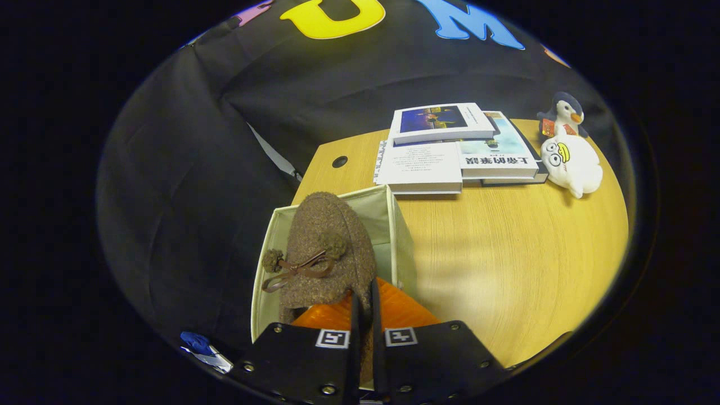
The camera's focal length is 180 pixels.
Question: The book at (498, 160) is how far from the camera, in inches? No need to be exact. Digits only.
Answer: 11

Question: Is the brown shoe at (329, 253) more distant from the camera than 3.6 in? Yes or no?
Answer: Yes.

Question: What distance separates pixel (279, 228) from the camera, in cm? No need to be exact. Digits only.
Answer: 27

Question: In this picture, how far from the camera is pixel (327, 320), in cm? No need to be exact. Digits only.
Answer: 8

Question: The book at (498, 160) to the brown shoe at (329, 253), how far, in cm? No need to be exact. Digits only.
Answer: 34

